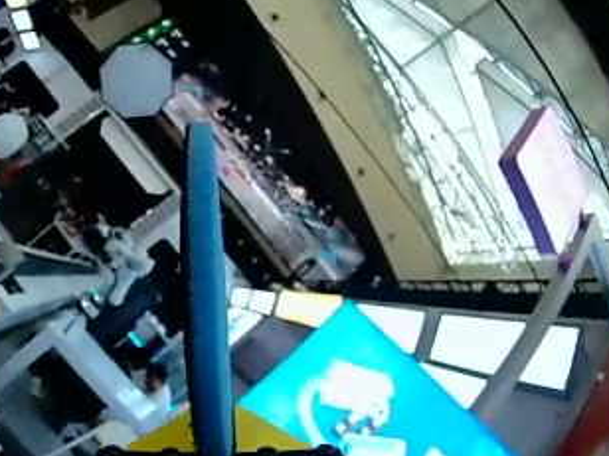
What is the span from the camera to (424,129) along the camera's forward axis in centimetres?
552.9

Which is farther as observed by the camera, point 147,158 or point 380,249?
point 380,249

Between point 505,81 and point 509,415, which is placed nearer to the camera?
point 509,415

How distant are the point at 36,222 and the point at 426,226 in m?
5.805

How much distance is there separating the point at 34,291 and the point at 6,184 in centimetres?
290.5

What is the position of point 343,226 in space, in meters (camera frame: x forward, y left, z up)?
(7.034, -0.652, 0.035)

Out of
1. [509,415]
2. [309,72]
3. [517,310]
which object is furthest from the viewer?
[309,72]

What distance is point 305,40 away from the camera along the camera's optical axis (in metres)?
5.590

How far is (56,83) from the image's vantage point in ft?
18.538

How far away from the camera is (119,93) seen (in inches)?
179.80

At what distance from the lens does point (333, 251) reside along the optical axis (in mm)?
7074

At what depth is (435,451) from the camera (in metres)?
1.403

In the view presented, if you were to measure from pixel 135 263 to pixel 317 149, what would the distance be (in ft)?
13.943

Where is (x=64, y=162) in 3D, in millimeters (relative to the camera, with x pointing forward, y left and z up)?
(5481, 3552, 1030)

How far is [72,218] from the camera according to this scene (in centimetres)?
530.0

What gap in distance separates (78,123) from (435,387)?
6285 mm

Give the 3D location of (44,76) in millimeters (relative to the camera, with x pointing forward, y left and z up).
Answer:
(5558, 4117, 2593)

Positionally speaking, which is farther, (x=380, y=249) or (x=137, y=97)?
(x=380, y=249)

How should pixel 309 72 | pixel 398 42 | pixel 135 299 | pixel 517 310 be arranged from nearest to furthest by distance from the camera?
1. pixel 135 299
2. pixel 517 310
3. pixel 398 42
4. pixel 309 72

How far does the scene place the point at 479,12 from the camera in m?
4.242

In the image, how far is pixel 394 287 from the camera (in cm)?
672.5

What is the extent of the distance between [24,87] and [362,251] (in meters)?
6.280

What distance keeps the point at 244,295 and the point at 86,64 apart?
4811 millimetres
